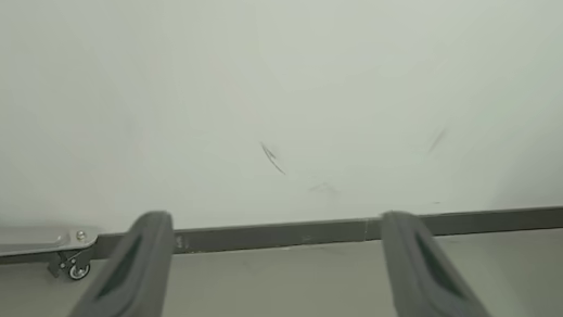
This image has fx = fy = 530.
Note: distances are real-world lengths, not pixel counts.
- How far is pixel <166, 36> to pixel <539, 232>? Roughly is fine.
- ~0.73 m.
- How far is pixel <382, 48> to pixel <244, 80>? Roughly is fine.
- ~0.21 m.
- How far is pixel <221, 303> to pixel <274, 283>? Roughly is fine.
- ~0.09 m.
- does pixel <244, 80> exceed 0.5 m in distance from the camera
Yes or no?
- Yes.
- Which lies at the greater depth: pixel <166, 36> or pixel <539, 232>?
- Pixel <539, 232>.
